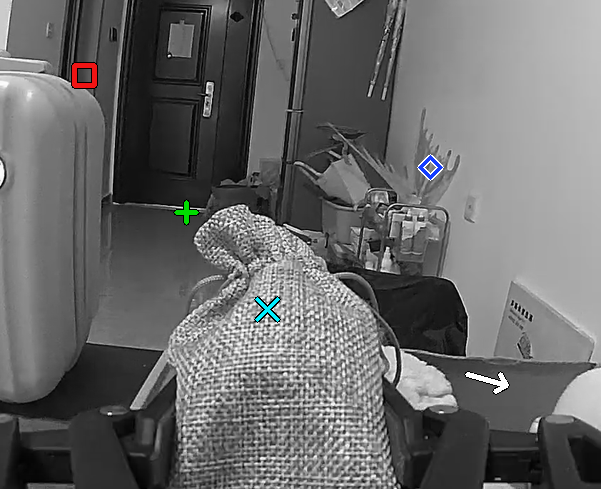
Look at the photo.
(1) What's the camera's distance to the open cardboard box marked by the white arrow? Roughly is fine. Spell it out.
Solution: Thirty-seven centimetres.
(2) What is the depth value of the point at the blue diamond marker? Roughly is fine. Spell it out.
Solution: Two hundred nineteen centimetres.
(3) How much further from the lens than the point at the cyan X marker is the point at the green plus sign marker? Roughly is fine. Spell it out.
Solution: Four hundred thirty-five centimetres.
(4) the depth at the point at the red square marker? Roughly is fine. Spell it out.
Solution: Three hundred forty-six centimetres.
